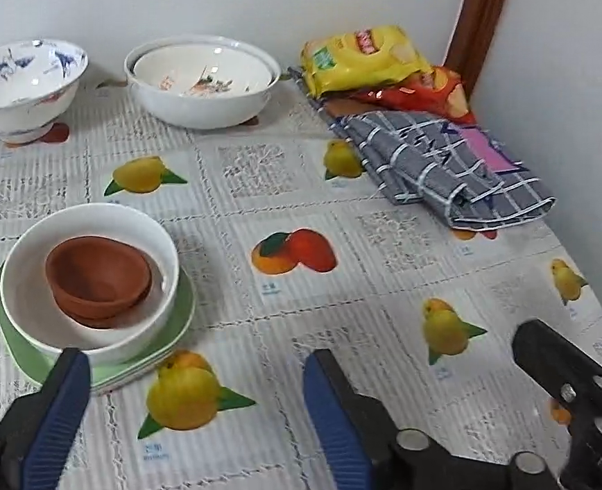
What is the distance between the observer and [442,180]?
17.00 inches

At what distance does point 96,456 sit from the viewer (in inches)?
9.24

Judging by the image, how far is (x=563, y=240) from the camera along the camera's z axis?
656 millimetres

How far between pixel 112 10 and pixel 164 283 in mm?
425

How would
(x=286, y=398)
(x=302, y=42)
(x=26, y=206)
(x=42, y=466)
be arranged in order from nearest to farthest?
(x=42, y=466), (x=286, y=398), (x=26, y=206), (x=302, y=42)

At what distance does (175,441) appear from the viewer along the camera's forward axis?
25.9 cm

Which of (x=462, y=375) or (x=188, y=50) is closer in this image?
(x=462, y=375)

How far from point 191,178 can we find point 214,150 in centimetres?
5.2

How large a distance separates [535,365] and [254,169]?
0.38 meters

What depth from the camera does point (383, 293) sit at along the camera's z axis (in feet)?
1.30

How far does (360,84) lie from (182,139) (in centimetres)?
27.3

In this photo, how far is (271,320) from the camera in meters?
0.35

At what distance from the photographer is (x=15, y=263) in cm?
23.9

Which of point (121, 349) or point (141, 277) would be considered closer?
point (121, 349)

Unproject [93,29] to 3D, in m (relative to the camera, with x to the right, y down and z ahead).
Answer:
(-0.265, -0.298, 0.476)

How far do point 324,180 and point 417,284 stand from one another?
161 millimetres

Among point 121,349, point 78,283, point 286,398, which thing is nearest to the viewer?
point 121,349

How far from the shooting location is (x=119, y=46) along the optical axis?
20.19 inches

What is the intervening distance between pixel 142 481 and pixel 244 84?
489 mm

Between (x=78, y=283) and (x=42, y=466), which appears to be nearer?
(x=42, y=466)

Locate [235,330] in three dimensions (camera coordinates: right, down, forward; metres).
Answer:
(-0.051, 0.068, 0.331)

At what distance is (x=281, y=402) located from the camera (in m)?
0.30

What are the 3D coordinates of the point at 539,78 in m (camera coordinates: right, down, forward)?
(0.442, -0.283, 0.635)
